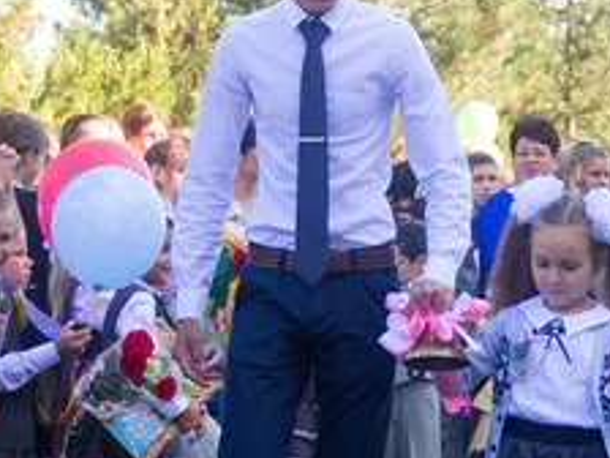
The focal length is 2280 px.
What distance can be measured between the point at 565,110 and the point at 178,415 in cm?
4353

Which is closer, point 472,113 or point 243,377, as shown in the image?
point 243,377

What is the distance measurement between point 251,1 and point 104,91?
8.52m

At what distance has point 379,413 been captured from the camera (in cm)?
633

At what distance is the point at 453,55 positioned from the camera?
40.1 meters

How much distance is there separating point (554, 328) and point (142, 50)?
27.0 m

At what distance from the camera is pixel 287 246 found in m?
6.27

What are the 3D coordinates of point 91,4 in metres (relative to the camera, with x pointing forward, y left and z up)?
(39.71, 3.64, 3.84)

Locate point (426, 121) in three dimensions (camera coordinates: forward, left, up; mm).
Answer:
(6441, -342, 304)

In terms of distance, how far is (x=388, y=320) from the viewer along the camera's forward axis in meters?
6.24

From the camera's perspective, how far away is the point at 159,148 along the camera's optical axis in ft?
34.5

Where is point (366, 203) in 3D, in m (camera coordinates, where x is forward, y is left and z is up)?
(6.30, -0.17, 0.07)

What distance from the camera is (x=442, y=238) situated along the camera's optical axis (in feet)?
21.0

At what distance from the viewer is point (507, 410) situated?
6.50m

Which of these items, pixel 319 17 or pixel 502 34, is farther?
pixel 502 34

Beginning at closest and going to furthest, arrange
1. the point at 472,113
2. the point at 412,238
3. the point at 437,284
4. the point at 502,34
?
the point at 437,284 < the point at 412,238 < the point at 472,113 < the point at 502,34

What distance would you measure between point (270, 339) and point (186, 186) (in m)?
0.59

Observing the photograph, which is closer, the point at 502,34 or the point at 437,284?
the point at 437,284

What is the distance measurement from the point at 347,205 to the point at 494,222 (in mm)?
5324

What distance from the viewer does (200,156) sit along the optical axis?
6.54 meters

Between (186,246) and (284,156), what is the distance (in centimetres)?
41

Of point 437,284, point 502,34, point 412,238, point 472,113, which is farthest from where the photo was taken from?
point 502,34

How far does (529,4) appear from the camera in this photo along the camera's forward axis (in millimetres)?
42628
